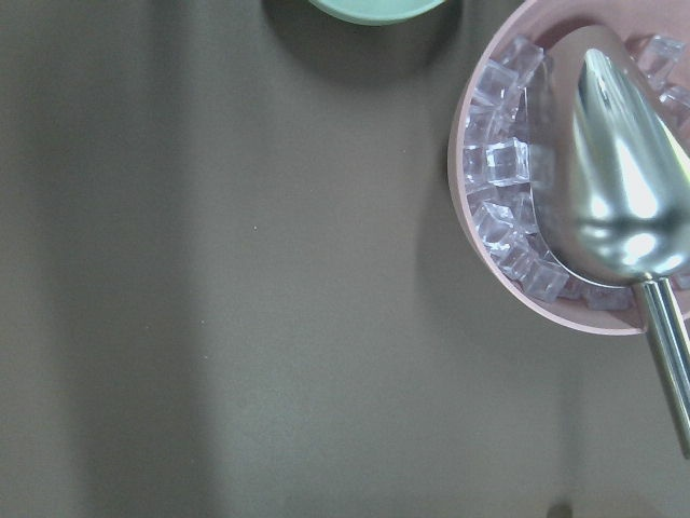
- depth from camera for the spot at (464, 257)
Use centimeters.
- Roughly 35.7 centimeters
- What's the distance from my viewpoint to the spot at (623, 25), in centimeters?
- Roughly 29.3 centimeters
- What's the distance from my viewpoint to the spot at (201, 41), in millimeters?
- Roughly 320 millimeters
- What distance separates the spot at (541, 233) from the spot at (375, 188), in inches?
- Roughly 4.4 inches
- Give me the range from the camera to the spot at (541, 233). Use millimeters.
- Roughly 293 millimeters
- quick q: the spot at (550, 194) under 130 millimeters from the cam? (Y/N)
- N
